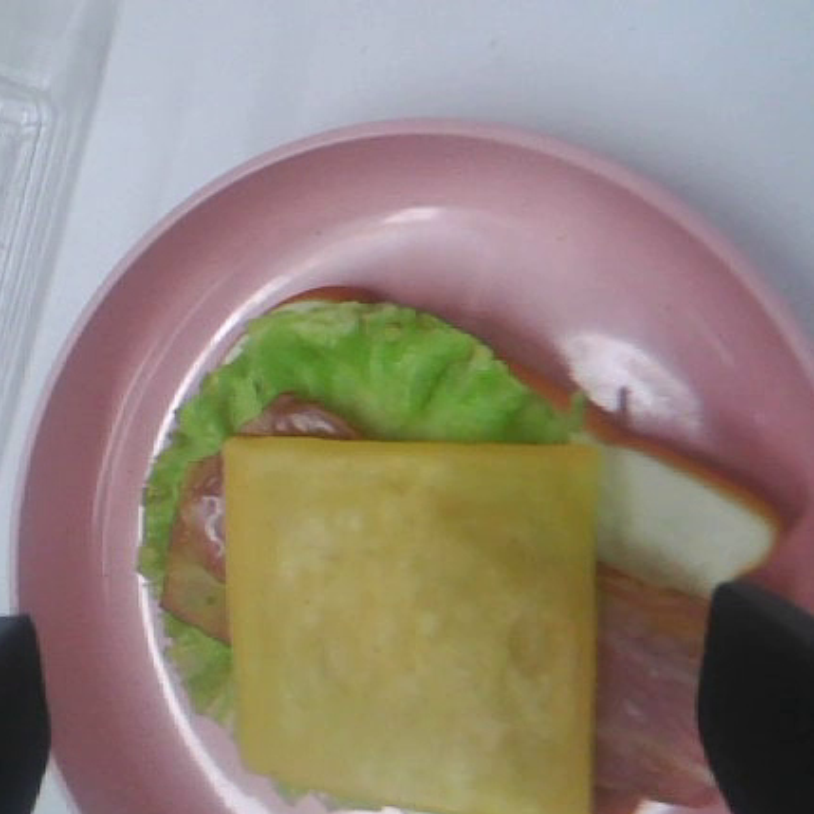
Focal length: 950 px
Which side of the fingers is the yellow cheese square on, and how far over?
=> About 14 mm right.
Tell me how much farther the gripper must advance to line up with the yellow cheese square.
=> 80 mm.
